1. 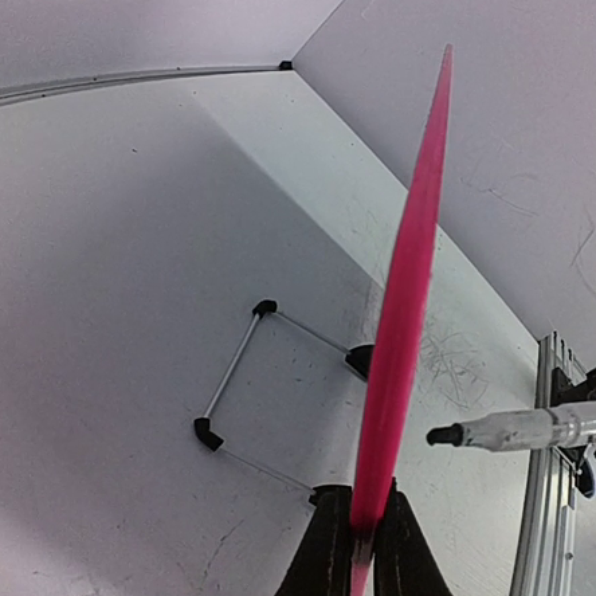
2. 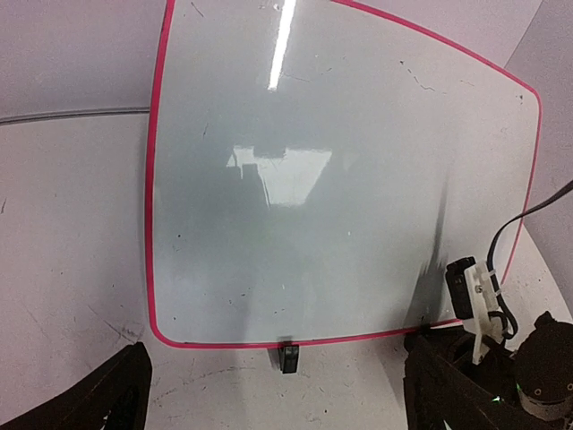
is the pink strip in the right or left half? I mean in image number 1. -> Right.
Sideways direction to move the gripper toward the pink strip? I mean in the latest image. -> Left.
